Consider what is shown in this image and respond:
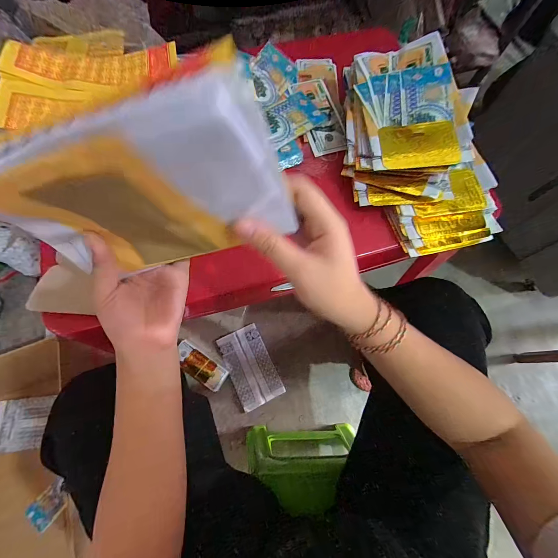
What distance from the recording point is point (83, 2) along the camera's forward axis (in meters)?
0.343

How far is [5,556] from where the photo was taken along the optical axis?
0.669 metres

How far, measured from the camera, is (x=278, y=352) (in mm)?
801

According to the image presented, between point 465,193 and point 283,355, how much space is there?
60.4 cm

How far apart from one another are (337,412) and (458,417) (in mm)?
538

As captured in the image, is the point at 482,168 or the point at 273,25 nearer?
the point at 482,168

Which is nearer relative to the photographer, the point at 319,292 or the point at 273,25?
the point at 319,292

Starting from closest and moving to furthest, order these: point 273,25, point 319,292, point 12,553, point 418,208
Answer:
1. point 319,292
2. point 418,208
3. point 12,553
4. point 273,25

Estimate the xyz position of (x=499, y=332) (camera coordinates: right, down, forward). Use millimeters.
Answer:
(677, 163, 826)

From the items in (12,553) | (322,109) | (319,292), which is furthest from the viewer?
(12,553)

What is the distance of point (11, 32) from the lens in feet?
1.104

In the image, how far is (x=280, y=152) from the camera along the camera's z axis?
0.396 metres

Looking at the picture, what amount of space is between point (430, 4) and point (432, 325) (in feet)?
3.790

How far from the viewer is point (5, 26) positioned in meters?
0.332

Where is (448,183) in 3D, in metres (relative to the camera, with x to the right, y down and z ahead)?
(0.224, -0.127, 0.356)

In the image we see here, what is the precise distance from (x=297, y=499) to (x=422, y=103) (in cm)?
63.9

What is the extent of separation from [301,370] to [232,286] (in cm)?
49.6

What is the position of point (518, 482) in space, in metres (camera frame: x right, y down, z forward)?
(0.222, 0.188, 0.249)

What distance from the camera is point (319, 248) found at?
200 millimetres

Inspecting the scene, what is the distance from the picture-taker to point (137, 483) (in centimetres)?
24.6

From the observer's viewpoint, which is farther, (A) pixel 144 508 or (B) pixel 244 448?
(B) pixel 244 448

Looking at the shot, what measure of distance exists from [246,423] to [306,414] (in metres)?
0.168

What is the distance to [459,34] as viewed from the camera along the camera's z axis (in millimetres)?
1041
